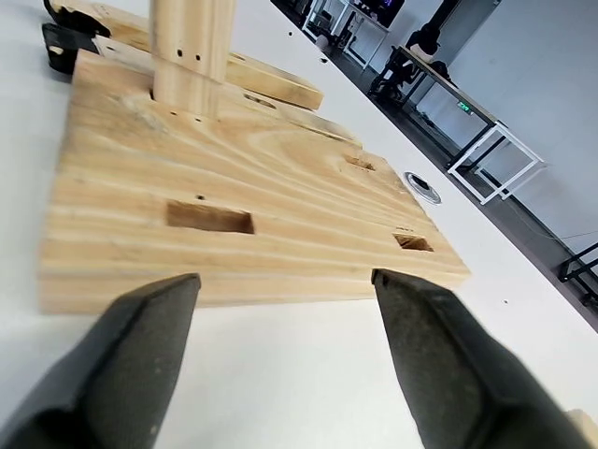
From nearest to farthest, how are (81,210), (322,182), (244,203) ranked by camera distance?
(81,210) → (244,203) → (322,182)

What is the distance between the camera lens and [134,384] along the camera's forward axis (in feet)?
0.200

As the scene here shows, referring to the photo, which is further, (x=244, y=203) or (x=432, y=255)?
(x=432, y=255)

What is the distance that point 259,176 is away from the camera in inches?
6.23

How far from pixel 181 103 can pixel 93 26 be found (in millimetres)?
112

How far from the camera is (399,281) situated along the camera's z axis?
0.274ft

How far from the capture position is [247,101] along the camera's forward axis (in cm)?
21.2

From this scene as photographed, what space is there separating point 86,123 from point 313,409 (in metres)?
0.156

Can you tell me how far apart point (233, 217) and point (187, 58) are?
0.087m

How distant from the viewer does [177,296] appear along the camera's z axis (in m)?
0.080

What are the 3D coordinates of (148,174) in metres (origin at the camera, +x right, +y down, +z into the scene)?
(-0.063, -0.031, 0.121)

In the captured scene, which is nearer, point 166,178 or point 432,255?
point 166,178

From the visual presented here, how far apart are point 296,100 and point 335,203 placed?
16.6 centimetres

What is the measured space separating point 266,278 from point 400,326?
0.061 meters

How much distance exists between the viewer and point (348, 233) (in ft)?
0.553

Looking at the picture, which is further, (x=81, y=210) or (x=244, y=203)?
(x=244, y=203)

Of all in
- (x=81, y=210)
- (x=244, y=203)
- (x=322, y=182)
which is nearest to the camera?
(x=81, y=210)

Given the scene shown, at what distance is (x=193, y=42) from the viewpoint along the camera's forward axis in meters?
0.142

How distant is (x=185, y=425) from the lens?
0.097 m

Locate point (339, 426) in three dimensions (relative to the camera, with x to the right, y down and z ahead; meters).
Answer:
(0.019, 0.076, 0.121)

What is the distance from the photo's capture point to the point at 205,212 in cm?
12.8

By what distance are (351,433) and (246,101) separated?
217 mm

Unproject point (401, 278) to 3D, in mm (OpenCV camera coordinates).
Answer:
(32, 9, 85)
